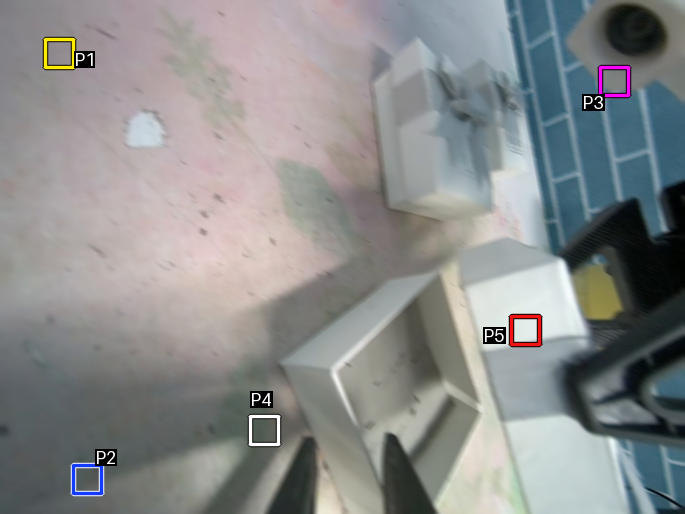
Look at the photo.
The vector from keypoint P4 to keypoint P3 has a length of 156 mm.
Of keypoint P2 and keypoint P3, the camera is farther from keypoint P3.
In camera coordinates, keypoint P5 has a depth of 70 mm.
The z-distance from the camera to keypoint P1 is 76 mm.
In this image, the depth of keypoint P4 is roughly 93 mm.
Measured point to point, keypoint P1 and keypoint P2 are 96 mm apart.
